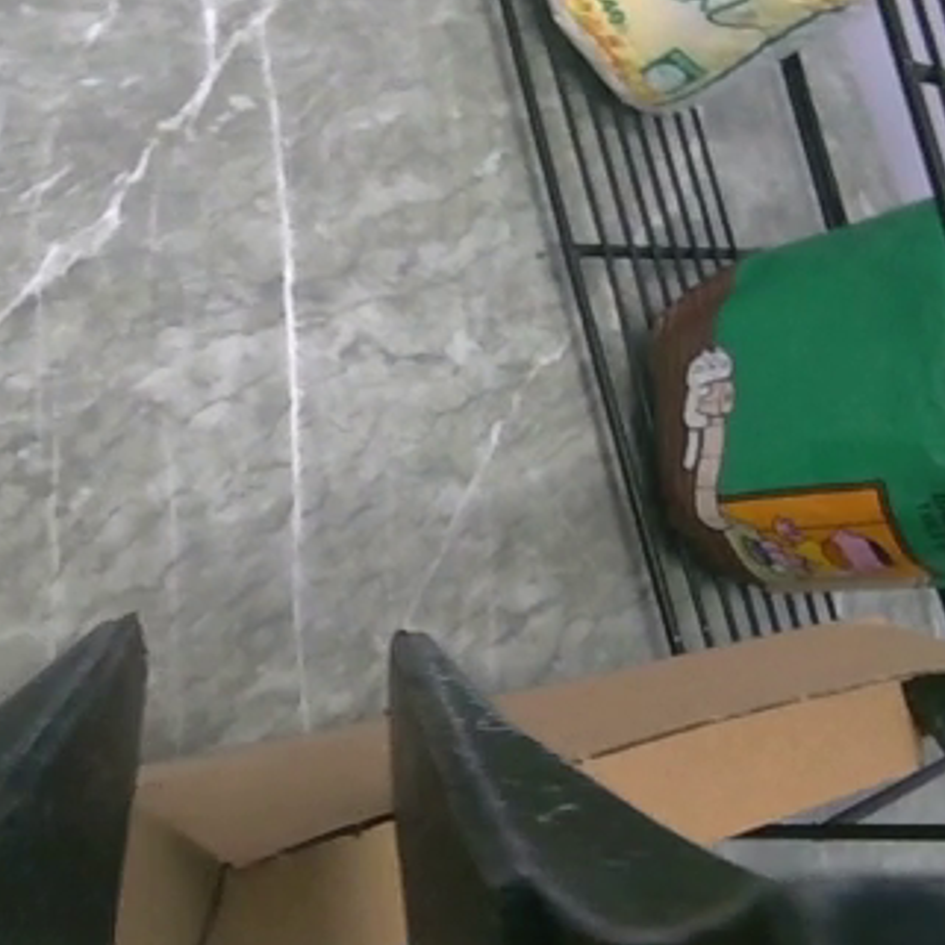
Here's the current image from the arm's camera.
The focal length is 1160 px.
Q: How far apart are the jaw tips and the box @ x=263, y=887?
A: 3.4 centimeters
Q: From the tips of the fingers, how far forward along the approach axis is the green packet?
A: 16.2 centimeters
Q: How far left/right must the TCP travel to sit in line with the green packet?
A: 16.5 centimeters to the right
